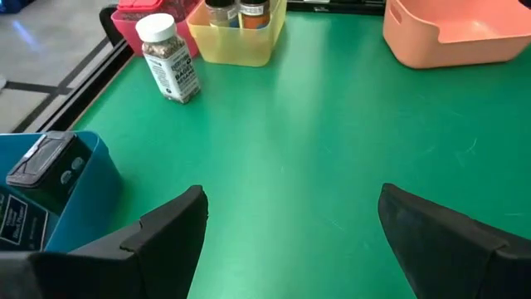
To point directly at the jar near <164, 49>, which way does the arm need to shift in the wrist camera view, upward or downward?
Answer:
up
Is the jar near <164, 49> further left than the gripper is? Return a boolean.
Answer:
true
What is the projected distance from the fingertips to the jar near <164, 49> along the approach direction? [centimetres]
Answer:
24.6
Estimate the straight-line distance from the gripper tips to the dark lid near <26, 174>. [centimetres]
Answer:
23.4
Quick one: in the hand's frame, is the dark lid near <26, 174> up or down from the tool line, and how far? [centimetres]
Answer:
down 3.6
